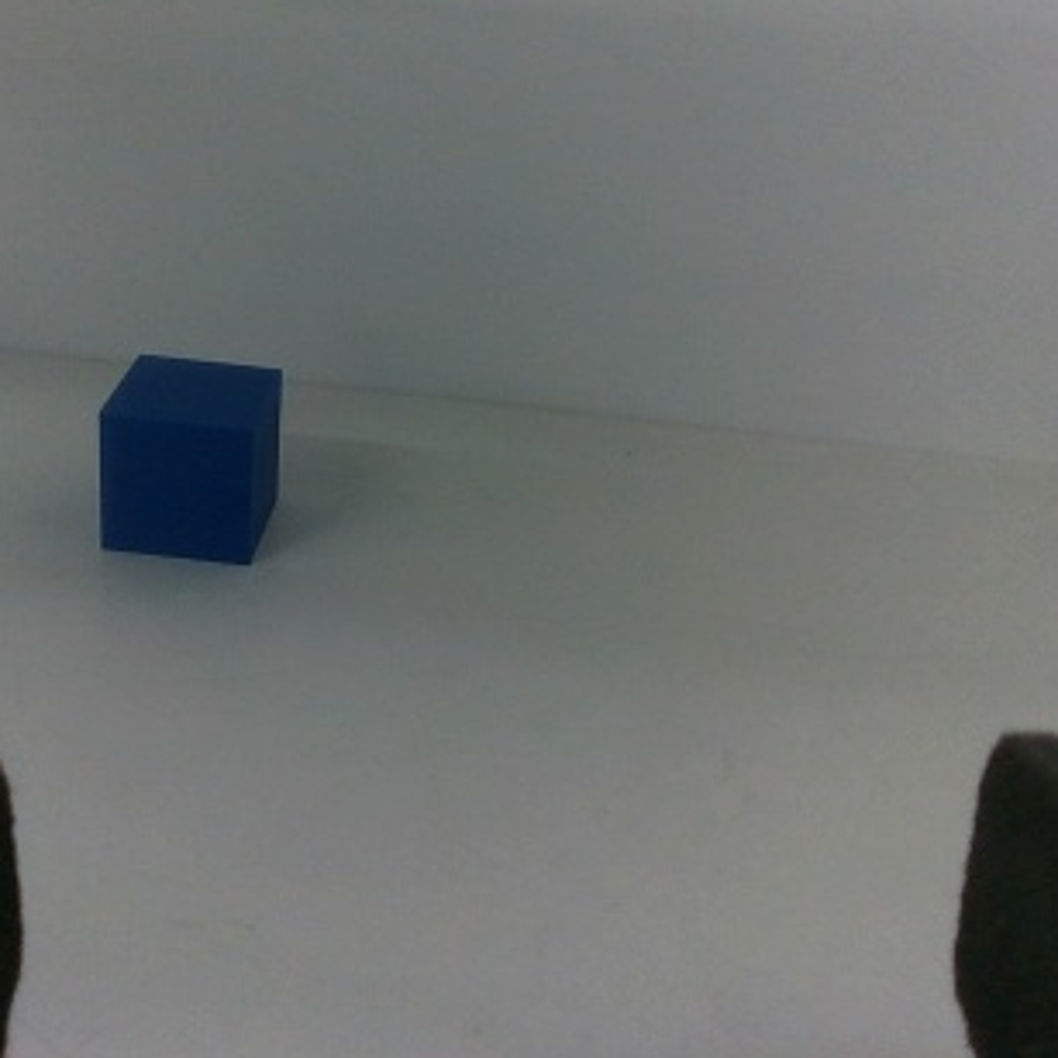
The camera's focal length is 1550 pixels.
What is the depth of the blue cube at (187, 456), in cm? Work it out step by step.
Actual size ≈ 6.7 cm
Endpoints: (177, 556), (198, 365)
Size in the image = √((198 - 177)² + (556 - 365)²) = 192 px
Distance from the camera = focal length · actual size / size in the image = 1550 · 6.7 / 192 = 54.1 cm
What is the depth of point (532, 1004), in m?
0.348
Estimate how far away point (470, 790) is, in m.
0.417
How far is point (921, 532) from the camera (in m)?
0.580
